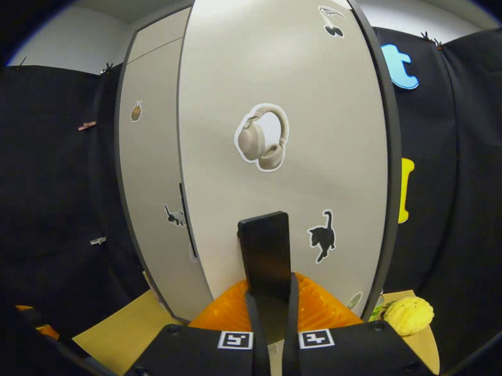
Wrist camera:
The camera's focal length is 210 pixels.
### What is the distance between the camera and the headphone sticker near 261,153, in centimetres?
13.0 centimetres

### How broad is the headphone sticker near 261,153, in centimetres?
3.5 centimetres

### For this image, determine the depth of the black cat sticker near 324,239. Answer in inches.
6.1 inches

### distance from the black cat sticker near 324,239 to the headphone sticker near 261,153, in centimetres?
9.0 centimetres

